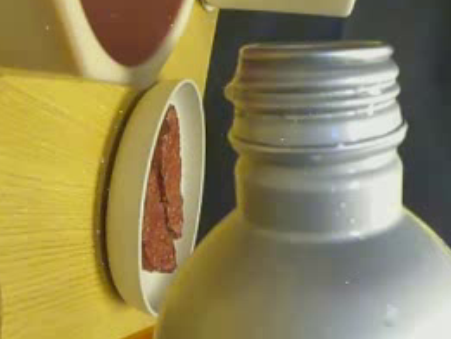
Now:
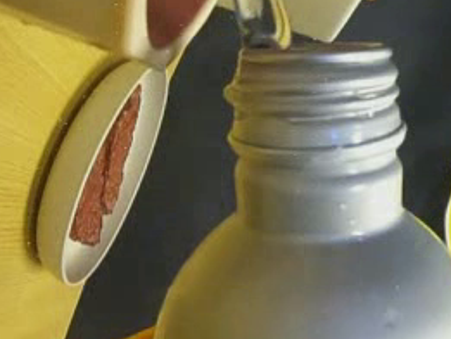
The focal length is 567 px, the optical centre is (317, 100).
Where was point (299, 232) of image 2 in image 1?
moved
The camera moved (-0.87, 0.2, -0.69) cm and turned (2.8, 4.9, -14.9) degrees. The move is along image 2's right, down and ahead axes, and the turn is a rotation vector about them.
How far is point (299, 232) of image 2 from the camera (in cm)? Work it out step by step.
Match in image 1: it moved, so can't triangulate
Estimated depth ≈ 8.9 cm
